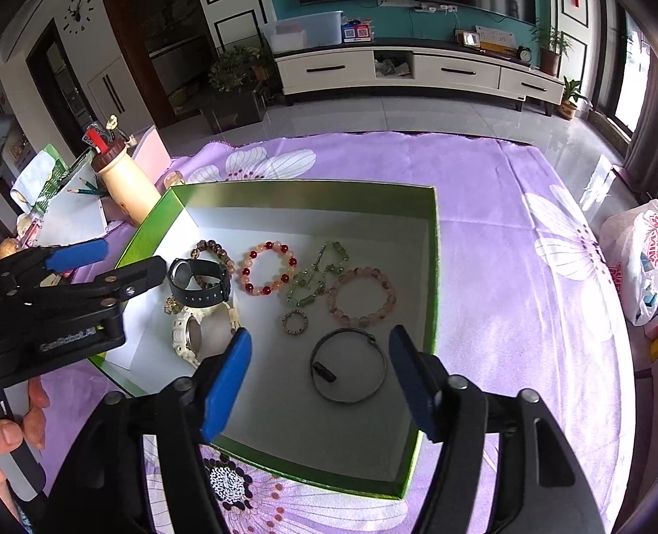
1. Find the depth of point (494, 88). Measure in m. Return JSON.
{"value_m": 1.19}
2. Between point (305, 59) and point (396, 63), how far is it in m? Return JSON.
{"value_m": 0.58}
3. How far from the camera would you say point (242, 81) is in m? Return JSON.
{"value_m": 1.43}
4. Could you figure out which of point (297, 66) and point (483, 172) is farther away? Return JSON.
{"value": "point (297, 66)"}
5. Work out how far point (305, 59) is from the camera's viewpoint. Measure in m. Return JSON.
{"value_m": 1.24}
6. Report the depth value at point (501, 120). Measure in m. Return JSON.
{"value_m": 1.20}
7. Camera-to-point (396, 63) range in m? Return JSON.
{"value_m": 1.29}
